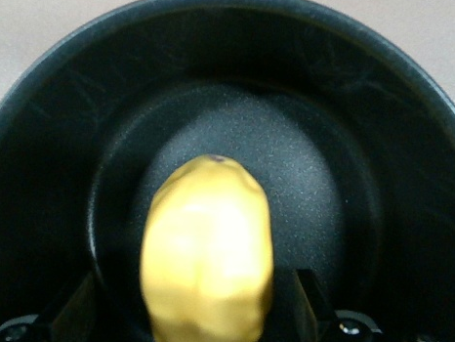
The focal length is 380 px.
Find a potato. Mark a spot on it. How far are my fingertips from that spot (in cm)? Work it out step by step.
Where the fingertips would meet: pixel (194, 280), depth ~ 16.4 cm
Potato: pixel (208, 263), depth ~ 14.4 cm
Forward = object depth - fingertip depth = 14.4 - 16.4 = -2.0 cm
Right of the fingertips ~ 0.7 cm
Down from the fingertips ~ -1.4 cm
Straight-line distance = sqrt(forward**2 + right**2 + down**2) = sqrt((-2.0)**2 + 0.7**2 + (-1.4)**2) = 2.5 cm
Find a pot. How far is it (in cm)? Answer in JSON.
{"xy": [392, 151], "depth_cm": 15.7}
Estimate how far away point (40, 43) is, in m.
0.211
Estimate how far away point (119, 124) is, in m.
0.197
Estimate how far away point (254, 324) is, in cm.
14.9
